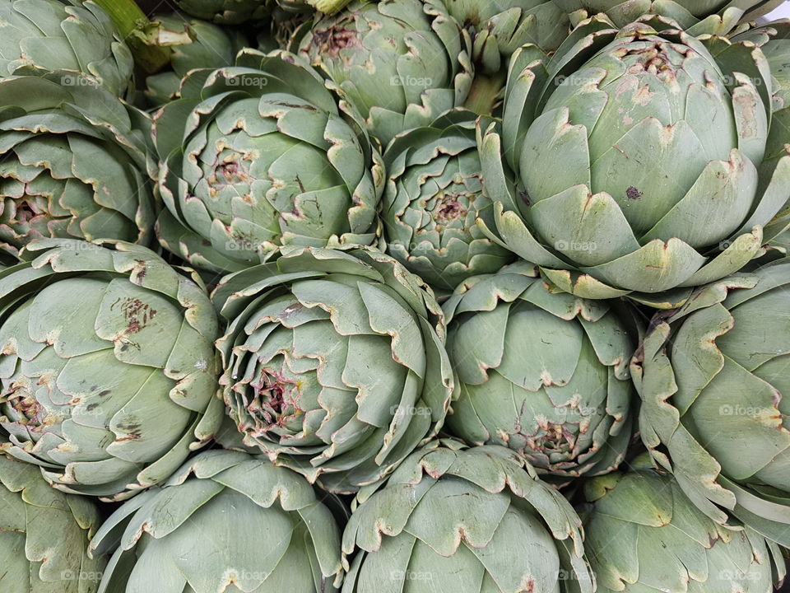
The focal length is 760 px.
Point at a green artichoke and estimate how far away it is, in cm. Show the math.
Location: (334, 363)
Opposite edges: (258, 266), (405, 457)
Apparent size = √((405 − 258)² + (457 − 266)²) = 241 px
Real size ≈ 10.5 cm
Depth = focal length × real size ÷ apparent size = 760 × 10.5 ÷ 241 = 33.1 cm
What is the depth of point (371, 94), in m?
0.394
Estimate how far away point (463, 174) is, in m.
0.375
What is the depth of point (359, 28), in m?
0.388
